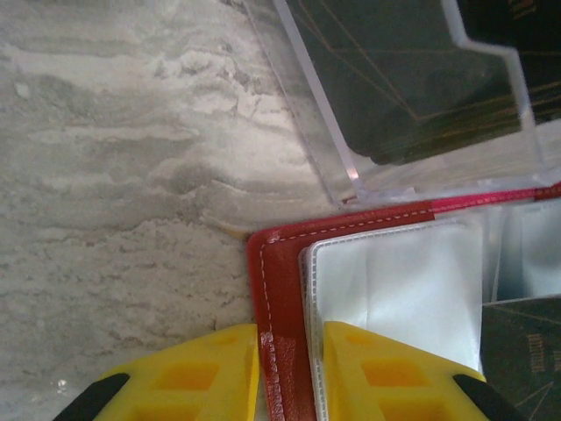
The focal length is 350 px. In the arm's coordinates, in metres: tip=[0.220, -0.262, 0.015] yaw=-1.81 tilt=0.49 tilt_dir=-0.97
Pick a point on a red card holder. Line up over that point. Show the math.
Red card holder: pixel (275, 247)
Where the gripper would land: (289, 340)
Offset right in the image ≈ -0.003 m
Offset up in the image ≈ 0.026 m
Image right, in the arm's axes = (cos(yaw), sin(yaw)) = (cos(-1.81), sin(-1.81)) = (-0.237, -0.972)
Image up, in the arm's axes = (-sin(yaw), cos(yaw)) = (0.972, -0.237)
Move = offset right × image right + offset up × image up = -0.003 × (-0.237, -0.972) + 0.026 × (0.972, -0.237) = (0.026, -0.003) m
Target = tip + move = (0.220, -0.262) + (0.026, -0.003) = (0.246, -0.265) m
Length of the move = √(0.026² + (-0.003)²) = 0.026 m
Lined up to begin with (within 0.02 m)? 0.026 ≥ 0.02, so no
